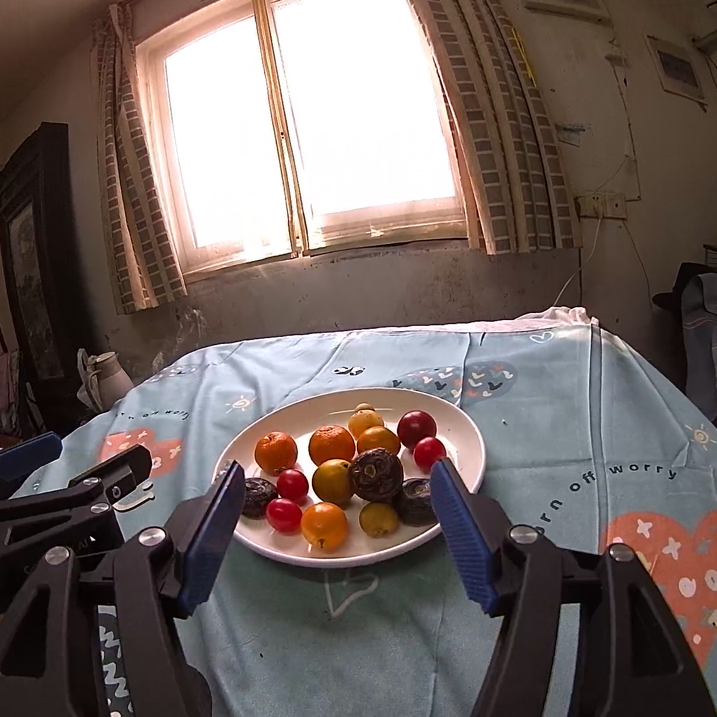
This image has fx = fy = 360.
**I'd like to know the width of the dark fruit seen at (375, 473).
a) 79 mm
b) 41 mm**
b

**Seen from the camera, which is farther off, the yellow fruit seen at (330, 478) or the plate?
a) the yellow fruit
b) the plate**
b

